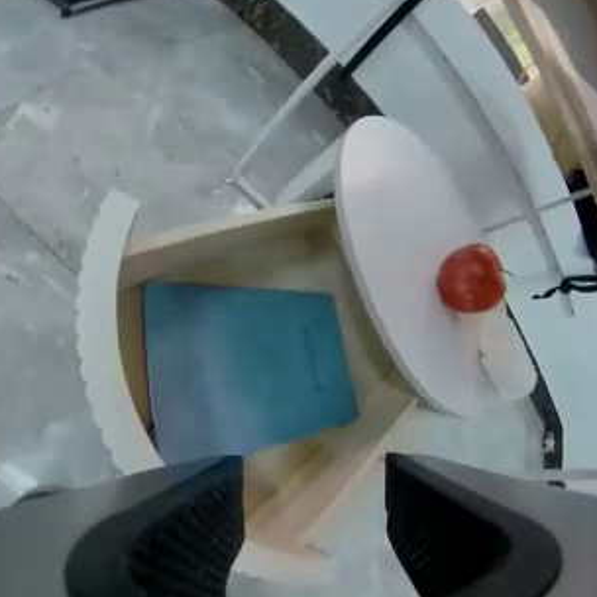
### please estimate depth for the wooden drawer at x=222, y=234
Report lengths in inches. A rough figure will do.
9 in

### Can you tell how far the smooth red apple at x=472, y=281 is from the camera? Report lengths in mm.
308 mm

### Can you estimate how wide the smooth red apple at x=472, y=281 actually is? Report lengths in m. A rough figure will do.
0.07 m

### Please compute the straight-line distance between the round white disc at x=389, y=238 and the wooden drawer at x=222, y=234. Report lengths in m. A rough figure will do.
0.17 m

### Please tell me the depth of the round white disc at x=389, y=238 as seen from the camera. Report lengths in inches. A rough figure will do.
12 in

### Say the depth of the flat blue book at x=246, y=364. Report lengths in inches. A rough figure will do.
11 in

